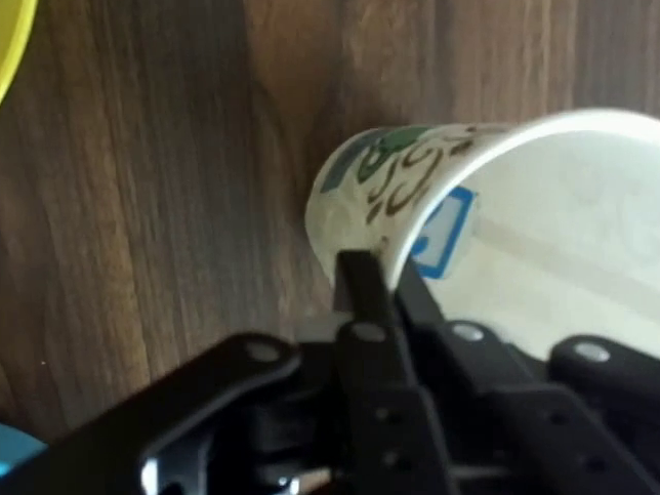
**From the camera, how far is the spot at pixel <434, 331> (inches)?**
5.2 in

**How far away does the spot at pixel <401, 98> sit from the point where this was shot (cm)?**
27.1 cm

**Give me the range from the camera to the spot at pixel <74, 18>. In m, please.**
0.226 m

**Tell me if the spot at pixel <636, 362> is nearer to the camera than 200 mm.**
yes

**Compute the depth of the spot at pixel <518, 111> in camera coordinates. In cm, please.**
28.7 cm

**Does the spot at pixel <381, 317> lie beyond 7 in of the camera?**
no

